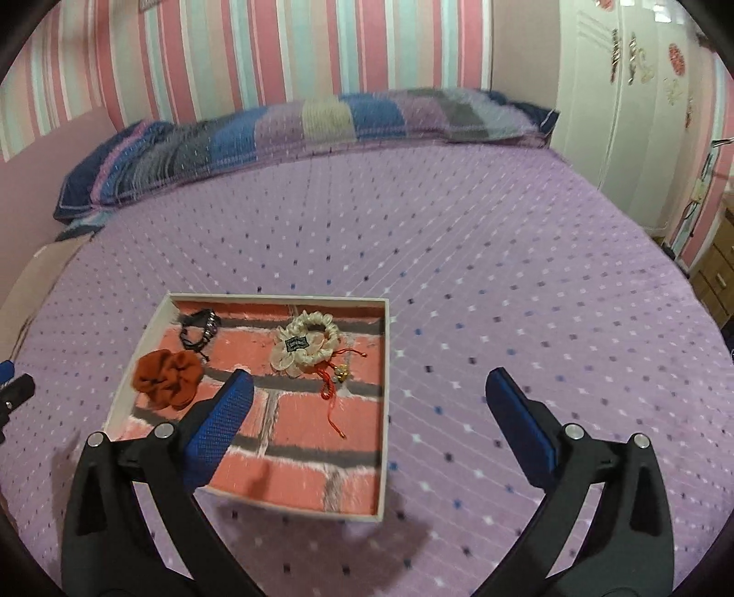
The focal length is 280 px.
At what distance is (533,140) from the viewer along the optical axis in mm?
859

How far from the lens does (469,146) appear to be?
84.5cm

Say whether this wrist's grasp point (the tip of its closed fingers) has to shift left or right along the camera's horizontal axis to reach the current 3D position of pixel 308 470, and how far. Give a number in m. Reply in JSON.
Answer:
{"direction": "left", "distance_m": 0.057}

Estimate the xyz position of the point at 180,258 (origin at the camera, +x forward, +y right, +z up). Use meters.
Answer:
(0.481, -0.373, 0.069)

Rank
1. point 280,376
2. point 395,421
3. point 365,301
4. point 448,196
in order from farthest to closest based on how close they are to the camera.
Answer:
point 448,196 → point 365,301 → point 280,376 → point 395,421

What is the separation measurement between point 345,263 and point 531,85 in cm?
123.6

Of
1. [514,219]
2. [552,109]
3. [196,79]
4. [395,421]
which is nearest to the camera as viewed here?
[395,421]

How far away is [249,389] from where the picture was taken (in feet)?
0.361

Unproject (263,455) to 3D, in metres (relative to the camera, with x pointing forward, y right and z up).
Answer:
(0.238, -0.104, -0.163)

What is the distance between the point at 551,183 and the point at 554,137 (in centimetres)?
44.3

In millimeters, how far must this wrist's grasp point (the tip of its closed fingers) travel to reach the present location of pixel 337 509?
177

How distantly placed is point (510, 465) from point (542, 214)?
0.522 meters

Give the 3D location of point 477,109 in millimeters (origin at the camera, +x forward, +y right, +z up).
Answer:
(897, 442, 731)

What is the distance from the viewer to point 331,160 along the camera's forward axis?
2.546 ft

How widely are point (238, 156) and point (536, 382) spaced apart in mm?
972

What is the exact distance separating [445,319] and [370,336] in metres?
0.098

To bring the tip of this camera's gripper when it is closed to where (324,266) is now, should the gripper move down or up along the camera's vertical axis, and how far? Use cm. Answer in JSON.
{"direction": "up", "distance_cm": 7.7}

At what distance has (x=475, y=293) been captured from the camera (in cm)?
37.7

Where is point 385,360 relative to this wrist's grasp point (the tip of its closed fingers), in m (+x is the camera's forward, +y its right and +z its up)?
(0.159, 0.018, -0.033)

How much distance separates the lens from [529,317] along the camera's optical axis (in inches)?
13.31

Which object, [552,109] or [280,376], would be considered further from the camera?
[552,109]

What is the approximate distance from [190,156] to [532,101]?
1.411 m

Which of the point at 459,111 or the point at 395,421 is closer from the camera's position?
the point at 395,421

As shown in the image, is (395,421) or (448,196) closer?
(395,421)

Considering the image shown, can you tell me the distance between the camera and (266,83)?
3.623 feet

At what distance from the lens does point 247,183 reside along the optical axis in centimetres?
71.2

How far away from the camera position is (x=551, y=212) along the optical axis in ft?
1.732
